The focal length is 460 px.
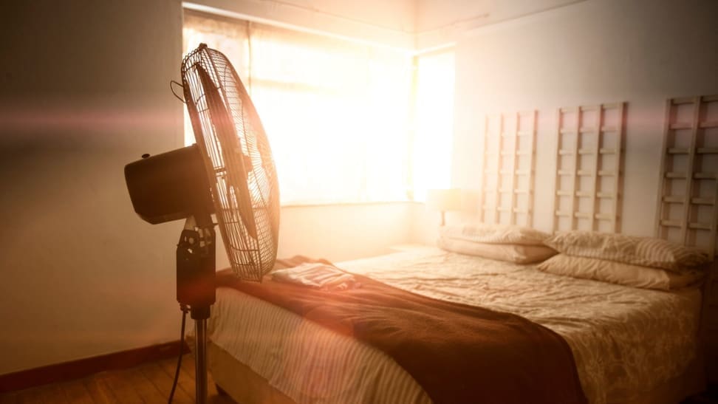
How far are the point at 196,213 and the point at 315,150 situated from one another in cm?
280

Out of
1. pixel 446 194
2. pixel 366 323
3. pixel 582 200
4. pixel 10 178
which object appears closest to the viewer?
pixel 366 323

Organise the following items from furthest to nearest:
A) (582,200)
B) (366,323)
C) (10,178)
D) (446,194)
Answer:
(446,194) → (582,200) → (10,178) → (366,323)

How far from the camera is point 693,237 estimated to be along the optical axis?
260cm

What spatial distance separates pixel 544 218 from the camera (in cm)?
333

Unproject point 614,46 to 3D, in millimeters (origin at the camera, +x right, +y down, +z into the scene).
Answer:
(1628, -989, 2908)

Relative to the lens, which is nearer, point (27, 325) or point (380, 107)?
point (27, 325)

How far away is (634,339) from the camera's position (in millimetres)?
1904

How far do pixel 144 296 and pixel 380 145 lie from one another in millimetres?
2388

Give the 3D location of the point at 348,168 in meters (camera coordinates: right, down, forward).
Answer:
(-0.10, -0.30, 4.05)

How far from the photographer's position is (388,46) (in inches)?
164

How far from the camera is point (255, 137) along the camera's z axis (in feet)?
3.63

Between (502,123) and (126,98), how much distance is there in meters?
2.66

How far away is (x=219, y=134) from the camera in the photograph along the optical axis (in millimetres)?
950

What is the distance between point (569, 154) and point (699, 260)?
1.05 metres

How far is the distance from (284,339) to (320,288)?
0.31 meters

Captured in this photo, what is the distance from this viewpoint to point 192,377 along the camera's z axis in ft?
8.46

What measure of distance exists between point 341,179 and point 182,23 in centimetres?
175

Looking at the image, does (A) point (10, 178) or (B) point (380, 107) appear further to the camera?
(B) point (380, 107)

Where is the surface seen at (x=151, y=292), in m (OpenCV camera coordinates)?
(-1.31, 0.57, 2.87)

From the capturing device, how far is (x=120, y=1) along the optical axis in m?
2.68

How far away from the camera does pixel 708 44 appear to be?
2514 mm

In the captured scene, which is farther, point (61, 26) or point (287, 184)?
point (287, 184)
